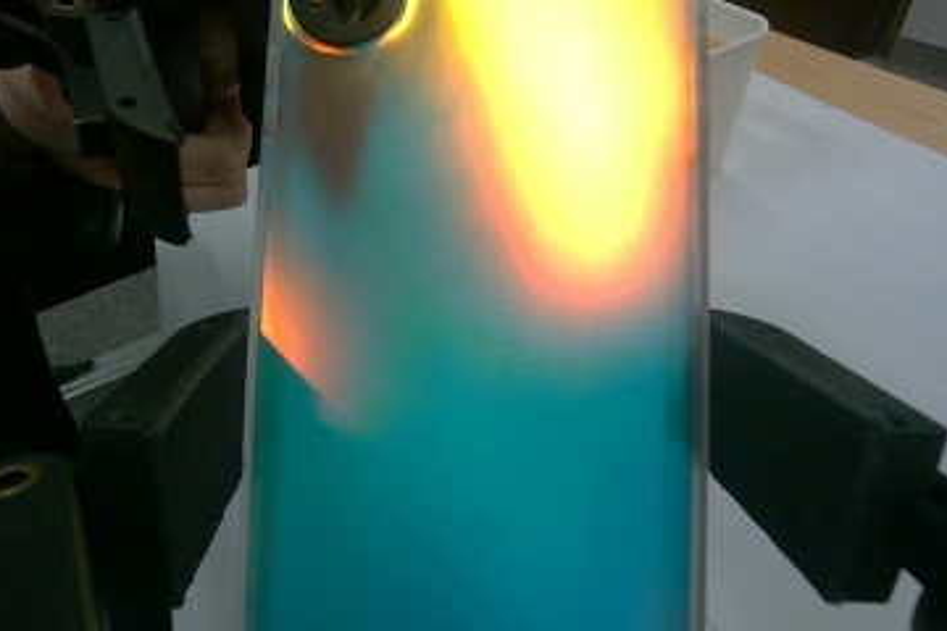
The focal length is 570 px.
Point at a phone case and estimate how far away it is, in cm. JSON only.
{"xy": [480, 311], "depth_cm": 7.9}
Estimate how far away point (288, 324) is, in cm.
8.0
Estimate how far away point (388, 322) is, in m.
0.080
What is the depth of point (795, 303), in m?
0.300
